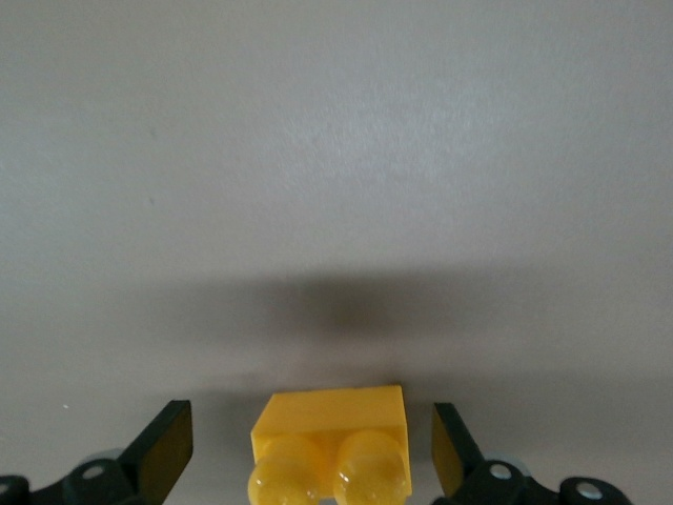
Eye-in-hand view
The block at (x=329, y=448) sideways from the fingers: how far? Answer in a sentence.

The lateral shift required before the jaws line up with the block at (x=329, y=448) is 0.7 cm to the right.

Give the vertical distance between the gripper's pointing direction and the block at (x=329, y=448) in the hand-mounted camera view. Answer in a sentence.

To line the gripper up with the block at (x=329, y=448) in its own frame, it must move 0.9 cm down.

